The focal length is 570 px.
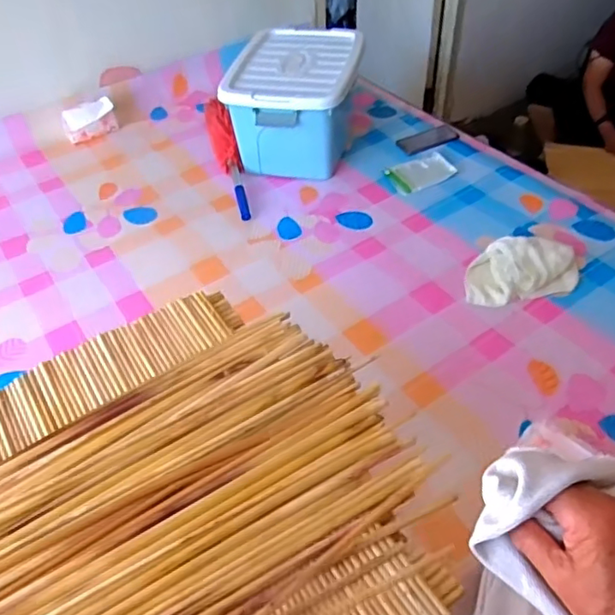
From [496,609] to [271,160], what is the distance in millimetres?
1147

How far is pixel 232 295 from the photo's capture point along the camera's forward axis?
117.6cm

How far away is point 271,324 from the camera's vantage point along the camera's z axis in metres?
0.735

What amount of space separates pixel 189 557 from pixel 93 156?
1.250 meters

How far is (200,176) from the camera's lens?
1434 mm

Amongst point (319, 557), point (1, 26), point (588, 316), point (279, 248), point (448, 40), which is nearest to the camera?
point (319, 557)

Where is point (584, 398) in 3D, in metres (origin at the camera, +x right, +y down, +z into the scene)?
(0.463, 0.152, 0.955)

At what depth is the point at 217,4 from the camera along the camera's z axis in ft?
5.697

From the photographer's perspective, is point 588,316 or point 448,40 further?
point 448,40

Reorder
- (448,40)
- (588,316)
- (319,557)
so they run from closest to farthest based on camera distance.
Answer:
(319,557)
(588,316)
(448,40)

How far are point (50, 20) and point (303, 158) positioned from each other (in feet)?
2.893

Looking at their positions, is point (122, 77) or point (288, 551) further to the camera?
point (122, 77)

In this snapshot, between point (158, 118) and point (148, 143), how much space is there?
10.6cm

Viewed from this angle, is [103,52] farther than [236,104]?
Yes

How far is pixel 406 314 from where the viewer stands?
111.1 centimetres

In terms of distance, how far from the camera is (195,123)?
1.594 meters

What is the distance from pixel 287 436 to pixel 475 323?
0.596 meters

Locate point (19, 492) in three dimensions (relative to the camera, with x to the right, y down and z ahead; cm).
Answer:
(-30.0, 19.2, 59.4)

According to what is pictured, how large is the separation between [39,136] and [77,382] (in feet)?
3.535

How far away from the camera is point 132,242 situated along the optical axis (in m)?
1.294

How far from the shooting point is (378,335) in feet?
3.544

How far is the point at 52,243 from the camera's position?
129.1 cm

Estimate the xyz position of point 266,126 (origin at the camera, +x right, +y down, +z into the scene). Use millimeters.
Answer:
(-93, -412, 1299)
